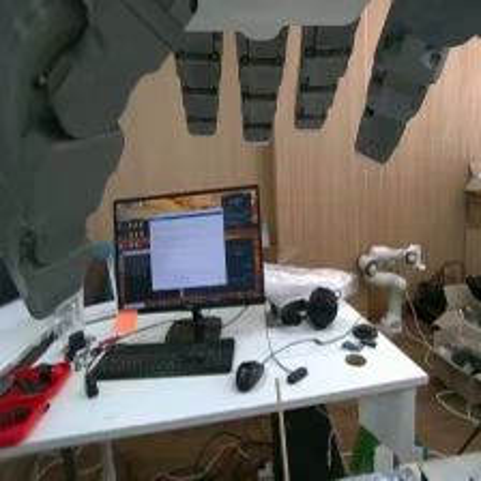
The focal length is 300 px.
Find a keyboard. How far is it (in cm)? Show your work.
Position in the image: (121, 361)
Opposite edges: (97, 363), (232, 357)
Apparent size = sqrt((232 - 97)^2 + (363 - 357)^2) = 135 px
Actual size: about 43.1 cm
Depth = focal length * actual size / apparent size = 300 * 43.1 / 135 = 95.8 cm
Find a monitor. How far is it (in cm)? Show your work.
Position in the image: (192, 252)
Opposite edges: (116, 267), (261, 260)
Apparent size = sqrt((261 - 116)^2 + (267 - 260)^2) = 145 px
Actual size: about 52.9 cm
Depth = focal length * actual size / apparent size = 300 * 52.9 / 145 = 109.4 cm
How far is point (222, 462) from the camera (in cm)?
158.2
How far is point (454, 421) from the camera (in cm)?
170.1
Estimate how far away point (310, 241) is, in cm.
250.4
